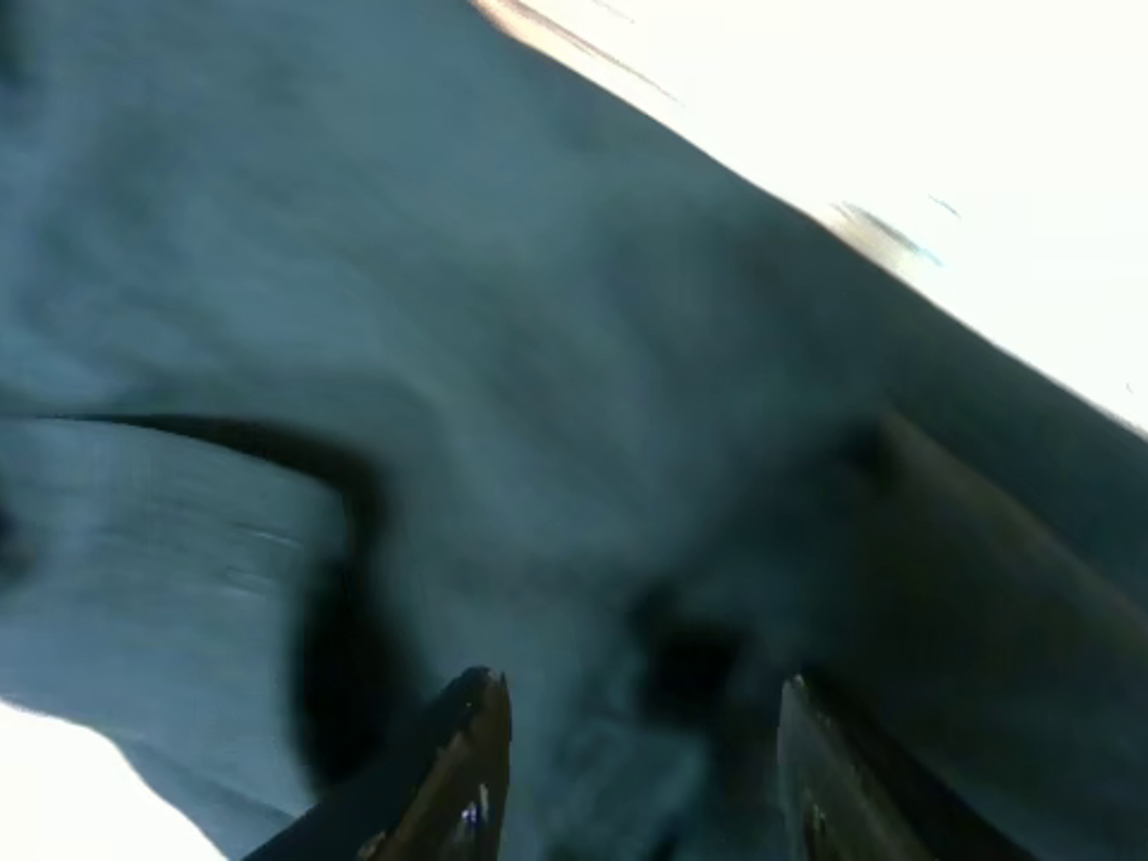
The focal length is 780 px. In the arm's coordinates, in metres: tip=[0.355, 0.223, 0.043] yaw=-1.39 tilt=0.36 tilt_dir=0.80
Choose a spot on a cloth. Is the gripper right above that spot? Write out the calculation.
Cloth: pixel (395, 386)
Where the gripper would land: (695, 587)
Offset right in the image ~ -0.060 m
Offset up in the image ~ 0.034 m
Image right, in the arm's axes = (cos(yaw), sin(yaw)) = (cos(-1.39), sin(-1.39)) = (0.180, -0.984)
Image up, in the arm's axes = (-sin(yaw), cos(yaw)) = (0.984, 0.180)
Move = offset right * image right + offset up * image up = -0.060 * (0.180, -0.984) + 0.034 * (0.984, 0.180) = (0.023, 0.065) m
Goal = tip + move = (0.355, 0.223) + (0.023, 0.065) = (0.378, 0.288) m
Length of the move = sqrt(0.023**2 + 0.065**2) = 0.069 m
Lined up (within 0.02 m)? 0.069 >= 0.02, so no
